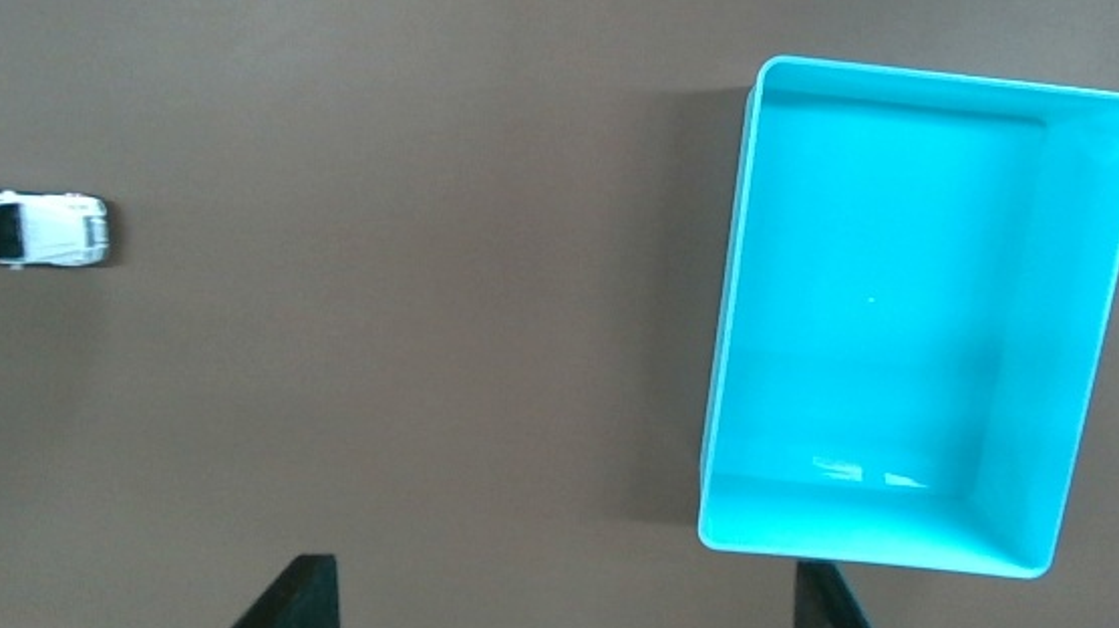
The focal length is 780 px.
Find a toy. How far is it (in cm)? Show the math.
Location: (47, 230)
Edges: (44, 194), (44, 266)
Apparent size = 266 - 194 = 72 px
Physical size ≈ 5.1 cm
Distance = focal length · physical size / apparent size = 780 · 5.1 / 72 = 55.2 cm
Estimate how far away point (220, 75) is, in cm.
55.8
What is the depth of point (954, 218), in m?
0.57
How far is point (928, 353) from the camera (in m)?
0.60
